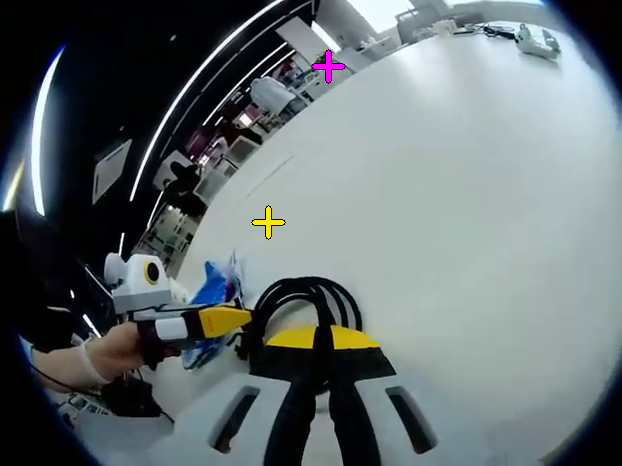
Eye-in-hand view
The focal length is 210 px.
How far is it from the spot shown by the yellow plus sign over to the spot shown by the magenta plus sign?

Just about 3.39 m.

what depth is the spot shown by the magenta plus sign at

Depth: 2.43 m.

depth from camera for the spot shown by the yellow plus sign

0.34 m from the camera.

